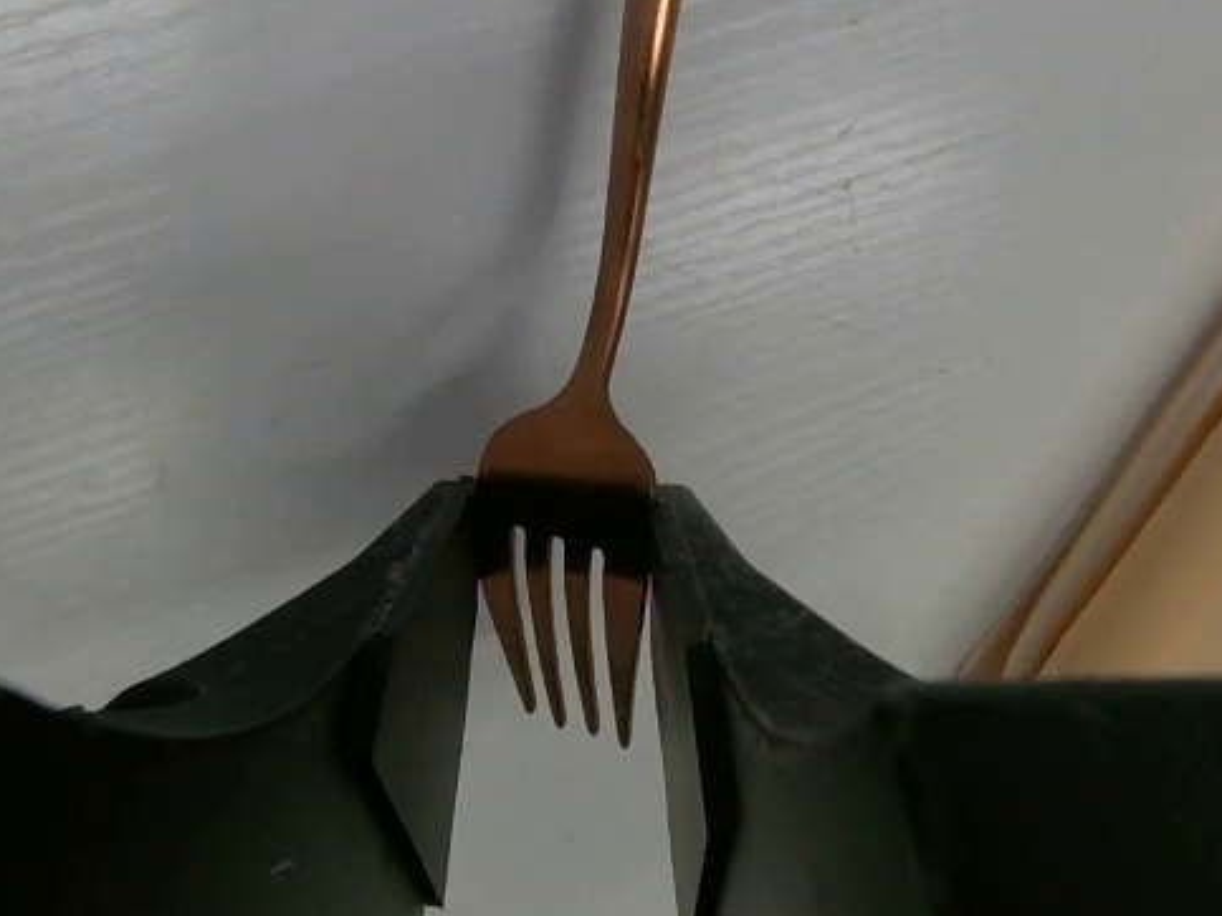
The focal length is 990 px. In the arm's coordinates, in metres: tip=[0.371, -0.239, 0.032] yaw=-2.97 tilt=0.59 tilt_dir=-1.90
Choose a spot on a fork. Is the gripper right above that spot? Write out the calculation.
Fork: at (562, 476)
Going straight down, the gripper lands at: (562, 499)
Offset right in the image ≈ -0.002 m
Offset up in the image ≈ 0.008 m
Image right, in the arm's axes = (cos(yaw), sin(yaw)) = (cos(-2.97), sin(-2.97)) = (-0.985, -0.171)
Image up, in the arm's axes = (-sin(yaw), cos(yaw)) = (0.171, -0.985)
Move = offset right × image right + offset up × image up = -0.002 × (-0.985, -0.171) + 0.008 × (0.171, -0.985) = (0.003, -0.008) m
New position = tip + move = (0.371, -0.239) + (0.003, -0.008) = (0.374, -0.247) m
Length of the move = √(0.003² + (-0.008)²) = 0.009 m
Lined up (within 0.02 m)? 0.009 < 0.02, so yes
